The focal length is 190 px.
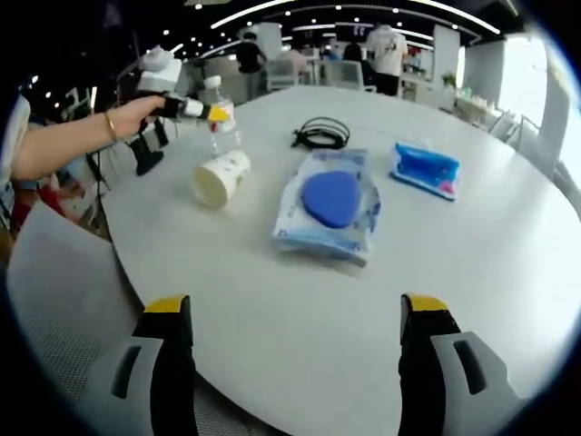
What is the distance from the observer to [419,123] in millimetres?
493

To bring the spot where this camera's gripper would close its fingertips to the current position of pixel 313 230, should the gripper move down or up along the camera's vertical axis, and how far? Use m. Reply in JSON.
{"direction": "up", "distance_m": 0.038}

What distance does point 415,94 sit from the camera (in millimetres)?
1993

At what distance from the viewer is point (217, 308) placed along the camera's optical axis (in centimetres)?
16.8

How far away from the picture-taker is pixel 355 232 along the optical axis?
0.209 m

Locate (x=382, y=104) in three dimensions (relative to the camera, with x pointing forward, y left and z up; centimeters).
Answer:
(62.8, -35.8, 44.5)

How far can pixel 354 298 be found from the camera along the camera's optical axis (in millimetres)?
167

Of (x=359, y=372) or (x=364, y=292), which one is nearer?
(x=359, y=372)

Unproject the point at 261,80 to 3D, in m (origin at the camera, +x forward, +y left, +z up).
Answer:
(2.756, 0.565, 2.363)

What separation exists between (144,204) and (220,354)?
320 millimetres

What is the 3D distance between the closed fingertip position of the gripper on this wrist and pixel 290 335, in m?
0.058

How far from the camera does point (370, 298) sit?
16.5cm

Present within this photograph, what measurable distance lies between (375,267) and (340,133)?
34.4 cm

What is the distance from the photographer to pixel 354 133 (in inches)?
16.39

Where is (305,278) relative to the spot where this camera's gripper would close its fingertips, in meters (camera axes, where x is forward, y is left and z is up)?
(0.060, 0.000, -0.009)

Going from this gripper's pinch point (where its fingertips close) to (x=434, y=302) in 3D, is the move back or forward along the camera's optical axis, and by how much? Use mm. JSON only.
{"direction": "back", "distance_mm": 53}

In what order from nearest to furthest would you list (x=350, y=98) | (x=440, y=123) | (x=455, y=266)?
(x=455, y=266)
(x=440, y=123)
(x=350, y=98)

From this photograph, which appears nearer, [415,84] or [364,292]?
[364,292]

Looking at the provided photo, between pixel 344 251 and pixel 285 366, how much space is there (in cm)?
12.2

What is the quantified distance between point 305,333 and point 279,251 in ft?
0.314

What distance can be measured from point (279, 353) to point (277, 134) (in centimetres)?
43.6

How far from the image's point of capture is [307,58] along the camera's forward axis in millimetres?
2452

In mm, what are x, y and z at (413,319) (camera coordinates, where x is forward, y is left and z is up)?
(69, -57, -50)

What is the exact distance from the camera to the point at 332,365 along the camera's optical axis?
0.124 meters

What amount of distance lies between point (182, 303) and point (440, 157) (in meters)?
0.385

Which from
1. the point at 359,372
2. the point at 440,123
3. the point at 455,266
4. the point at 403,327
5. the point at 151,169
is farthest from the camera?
the point at 440,123

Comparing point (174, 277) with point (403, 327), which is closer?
point (403, 327)
